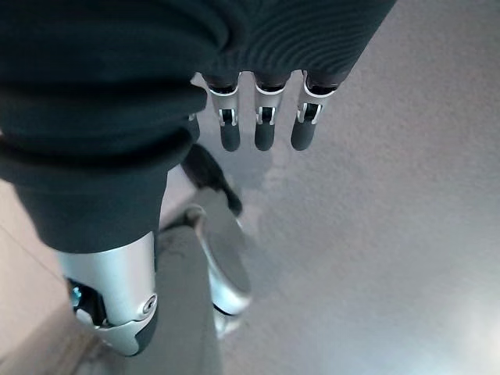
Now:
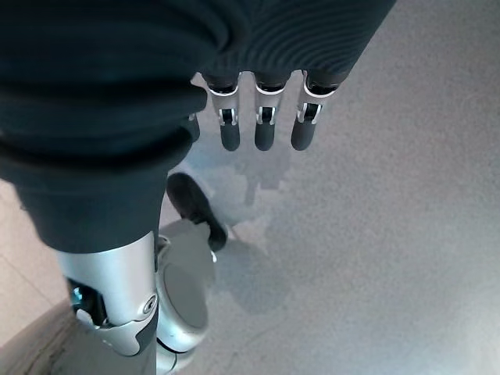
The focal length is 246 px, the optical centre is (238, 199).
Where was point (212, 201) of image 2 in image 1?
[225, 172]
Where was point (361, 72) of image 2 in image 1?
[375, 43]
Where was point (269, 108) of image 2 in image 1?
on the gripper
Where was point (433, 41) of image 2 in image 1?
[444, 17]
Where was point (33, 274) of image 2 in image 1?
[36, 248]
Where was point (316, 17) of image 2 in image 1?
on the gripper
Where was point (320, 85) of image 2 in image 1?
on the gripper
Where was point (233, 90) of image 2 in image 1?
on the gripper
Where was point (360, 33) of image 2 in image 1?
on the gripper
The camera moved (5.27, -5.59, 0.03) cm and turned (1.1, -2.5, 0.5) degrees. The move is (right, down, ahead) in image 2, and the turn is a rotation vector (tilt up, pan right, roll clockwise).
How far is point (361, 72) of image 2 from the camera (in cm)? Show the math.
Match in image 1: (375, 43)
Lens distortion: small
Without the rotation = (375, 43) rotated by (-1.1, 2.5, -0.5) degrees = (386, 44)
Disparity in y = 44 − 72 = -28 px
Pixels from centre = 44 − 199 = -155 px
Depth = (focal length × move down − pixels from centre × move ahead) ÷ disparity = (246 × (-5.59) − (-155) × 0.03) ÷ (-28) = (-1375.14 − (-4.65)) ÷ (-28) = -1370.49 ÷ (-28) = 48.9 cm
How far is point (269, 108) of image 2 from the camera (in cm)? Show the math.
Match in image 1: it moves with the camera, so can't triangulate
Depth by eye ≈ 17.3 cm
